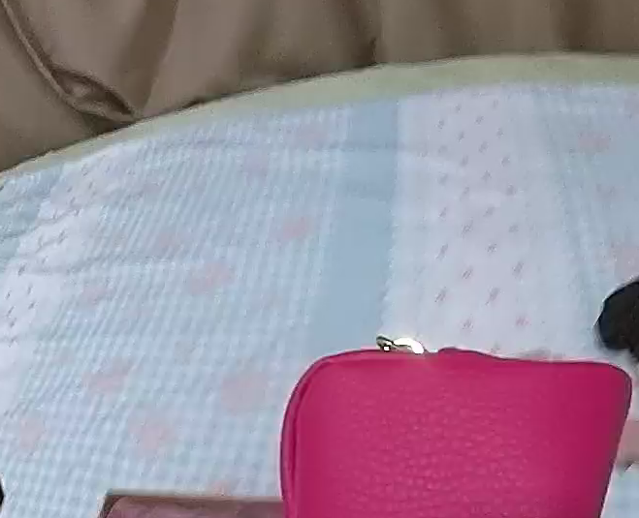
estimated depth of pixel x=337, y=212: 27 inches
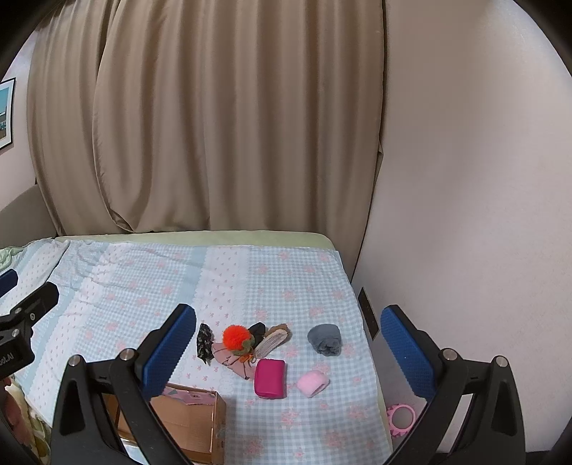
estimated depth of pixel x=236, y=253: 35 inches
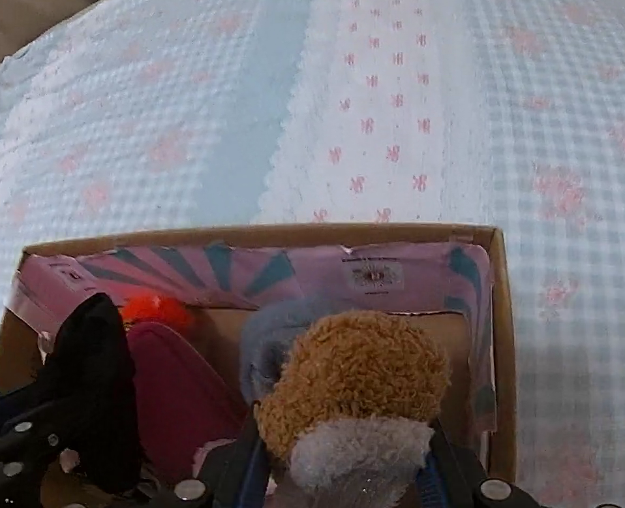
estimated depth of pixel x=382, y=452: 3 inches
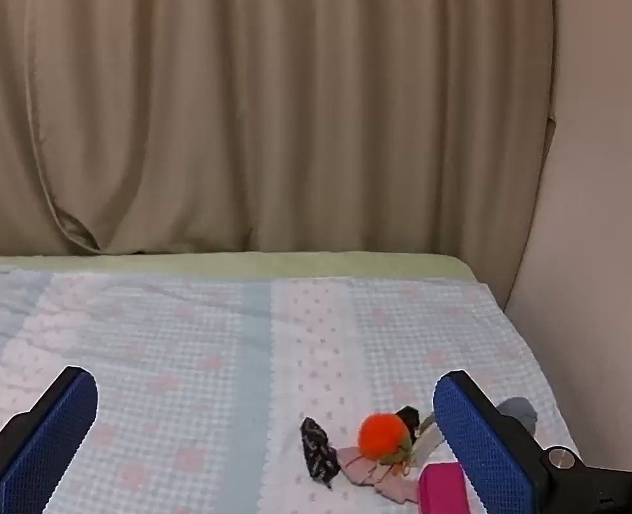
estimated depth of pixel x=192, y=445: 24 inches
